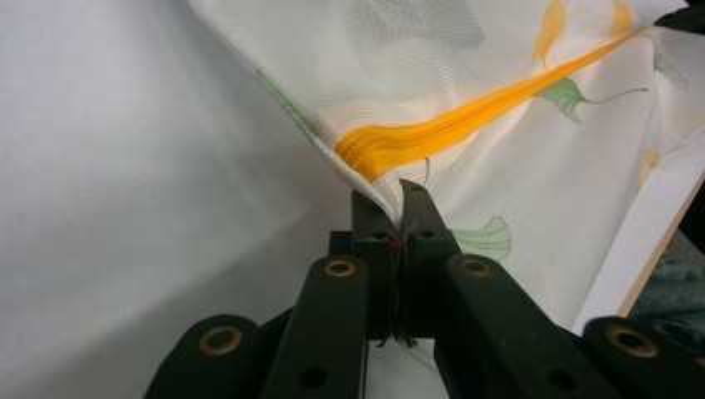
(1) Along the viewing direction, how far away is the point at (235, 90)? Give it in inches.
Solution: 4 inches
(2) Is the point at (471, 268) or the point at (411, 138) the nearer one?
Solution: the point at (471, 268)
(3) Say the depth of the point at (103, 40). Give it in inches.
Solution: 5 inches
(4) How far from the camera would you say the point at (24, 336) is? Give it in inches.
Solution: 3 inches
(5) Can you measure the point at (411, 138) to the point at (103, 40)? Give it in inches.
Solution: 4 inches
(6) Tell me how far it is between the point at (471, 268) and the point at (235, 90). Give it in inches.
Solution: 3 inches
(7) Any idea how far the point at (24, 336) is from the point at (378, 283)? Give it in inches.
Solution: 3 inches
